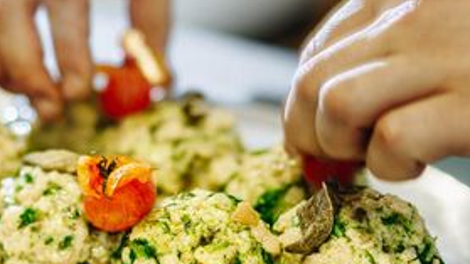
camera range to the cherry tomato garnish seen at (115, 190) = 659 mm
the food garnish seen at (132, 78) observed depth = 796 mm
depth to pixel (346, 128) = 621 mm
